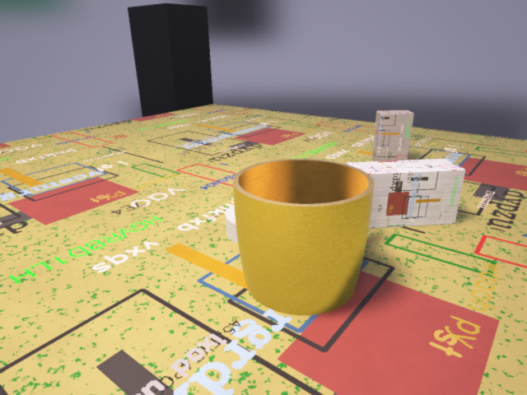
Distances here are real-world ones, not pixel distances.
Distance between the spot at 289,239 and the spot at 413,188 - 17.4 centimetres
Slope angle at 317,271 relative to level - 86 degrees
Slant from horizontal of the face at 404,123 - 90 degrees
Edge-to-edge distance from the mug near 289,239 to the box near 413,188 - 1.7 centimetres
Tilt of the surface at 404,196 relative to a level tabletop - 90 degrees
